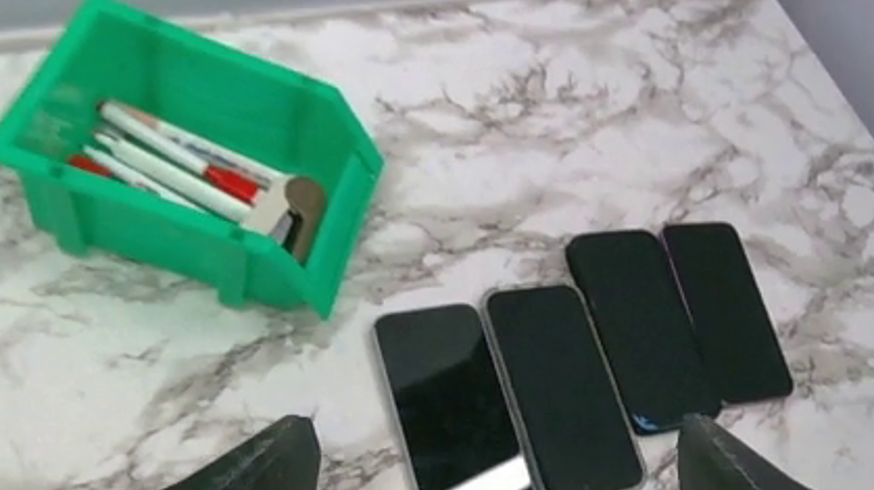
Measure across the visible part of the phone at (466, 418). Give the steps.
Real size: about 6.7 cm
Edges: (403, 435), (508, 407)
Size in pixels = sqrt((508 - 403)^2 + (435 - 407)^2) = 109 px
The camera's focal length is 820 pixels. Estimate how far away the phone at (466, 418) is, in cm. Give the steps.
Distance = focal length * real size / size in pixels = 820 * 6.7 / 109 = 50.4 cm
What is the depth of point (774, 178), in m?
0.702
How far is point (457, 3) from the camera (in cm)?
65.9
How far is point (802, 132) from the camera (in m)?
0.743
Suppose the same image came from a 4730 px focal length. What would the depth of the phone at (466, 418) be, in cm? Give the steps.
Distance = focal length * real size / size in pixels = 4730 * 6.7 / 109 = 290.7 cm
